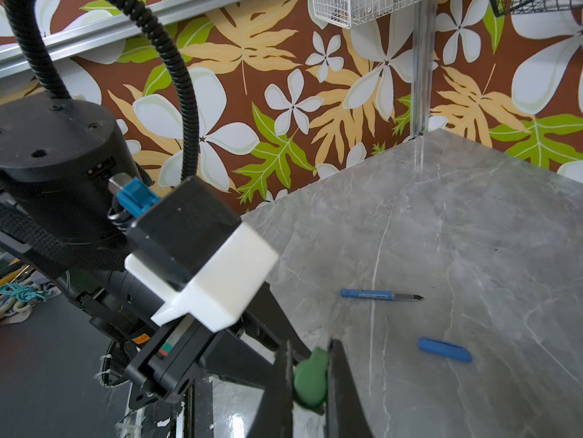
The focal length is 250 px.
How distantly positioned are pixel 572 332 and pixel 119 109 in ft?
2.592

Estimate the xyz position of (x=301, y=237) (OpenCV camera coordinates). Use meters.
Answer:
(0.023, 0.038, 0.528)

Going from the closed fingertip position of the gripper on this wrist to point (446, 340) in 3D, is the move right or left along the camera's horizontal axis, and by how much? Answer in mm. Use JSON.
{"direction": "right", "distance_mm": 199}

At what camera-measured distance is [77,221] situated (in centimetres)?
13.3

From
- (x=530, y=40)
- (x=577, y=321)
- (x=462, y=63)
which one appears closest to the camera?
(x=577, y=321)

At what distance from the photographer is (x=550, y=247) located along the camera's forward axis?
13.97 inches

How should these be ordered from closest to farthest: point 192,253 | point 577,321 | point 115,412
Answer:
point 192,253 < point 577,321 < point 115,412

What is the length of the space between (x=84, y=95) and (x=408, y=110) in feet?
2.577

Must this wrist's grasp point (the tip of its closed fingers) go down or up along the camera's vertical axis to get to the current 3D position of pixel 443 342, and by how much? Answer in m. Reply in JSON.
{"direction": "down", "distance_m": 0.096}

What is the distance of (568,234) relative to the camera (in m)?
0.361

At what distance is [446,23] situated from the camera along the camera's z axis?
0.555m

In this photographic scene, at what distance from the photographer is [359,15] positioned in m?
0.407

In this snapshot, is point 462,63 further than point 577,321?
Yes

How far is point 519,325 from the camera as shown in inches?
11.72

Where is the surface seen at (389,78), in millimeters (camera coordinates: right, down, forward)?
(267, -355, 653)

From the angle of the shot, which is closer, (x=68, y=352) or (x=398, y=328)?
(x=398, y=328)

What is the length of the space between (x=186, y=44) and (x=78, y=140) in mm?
470

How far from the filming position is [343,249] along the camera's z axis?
1.540ft

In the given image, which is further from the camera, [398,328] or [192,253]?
[398,328]

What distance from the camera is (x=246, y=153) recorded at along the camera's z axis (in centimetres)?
63.7

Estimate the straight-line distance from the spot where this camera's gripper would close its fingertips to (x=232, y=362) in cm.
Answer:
6.0

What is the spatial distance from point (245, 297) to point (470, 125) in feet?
2.398

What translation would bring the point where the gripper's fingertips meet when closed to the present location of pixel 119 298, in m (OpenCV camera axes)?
(-0.121, 0.001, 0.079)

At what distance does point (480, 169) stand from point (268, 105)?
497 millimetres

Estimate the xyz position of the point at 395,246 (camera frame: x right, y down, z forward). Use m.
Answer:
(0.191, 0.048, 0.440)

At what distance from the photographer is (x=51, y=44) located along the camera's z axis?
0.419 metres

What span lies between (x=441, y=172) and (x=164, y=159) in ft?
2.101
